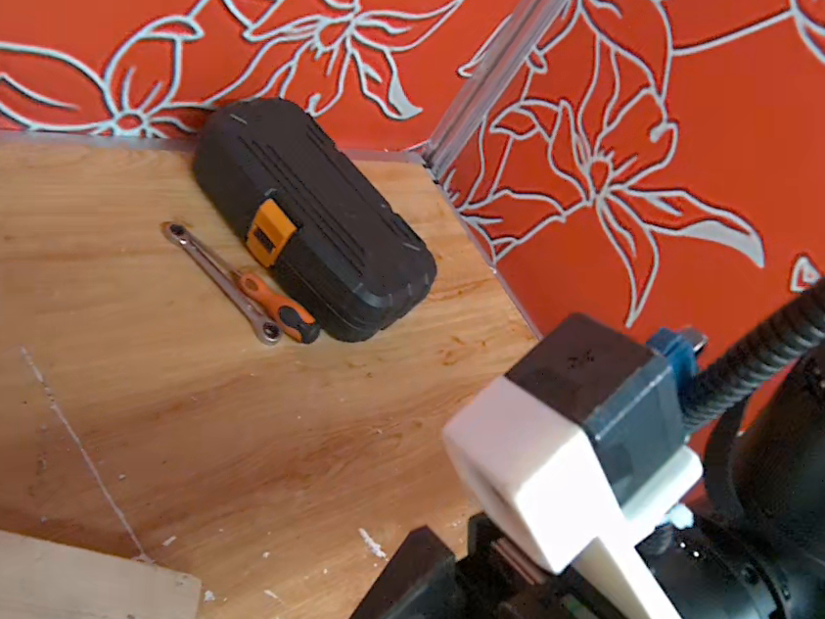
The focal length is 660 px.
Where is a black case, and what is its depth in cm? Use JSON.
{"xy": [356, 268], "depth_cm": 61.0}
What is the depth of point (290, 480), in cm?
52.3
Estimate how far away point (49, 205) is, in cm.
54.8
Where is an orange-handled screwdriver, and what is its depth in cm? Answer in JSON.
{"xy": [252, 285], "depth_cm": 60.8}
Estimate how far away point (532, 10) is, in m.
0.842
